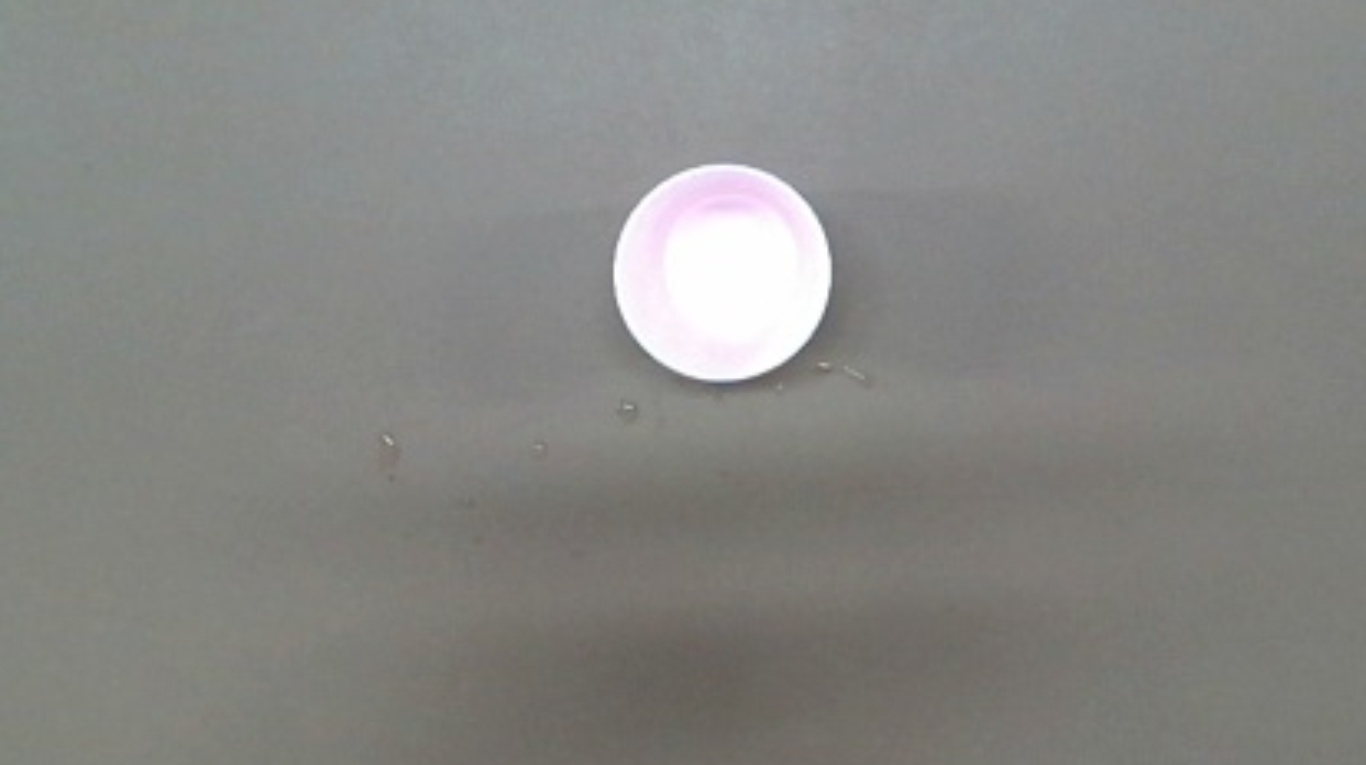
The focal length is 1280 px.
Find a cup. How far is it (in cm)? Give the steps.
Pixel: (724, 272)
Edge pixels: (645, 351), (801, 194)
Span in pixels = √((801 - 645)² + (351 - 194)²) = 221 px
Actual span ≈ 8.5 cm
Depth = focal length · actual span / span in pixels = 1280 · 8.5 / 221 = 49.2 cm
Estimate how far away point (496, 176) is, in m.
0.53
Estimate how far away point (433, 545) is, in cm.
55.3
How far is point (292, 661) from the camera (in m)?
0.56
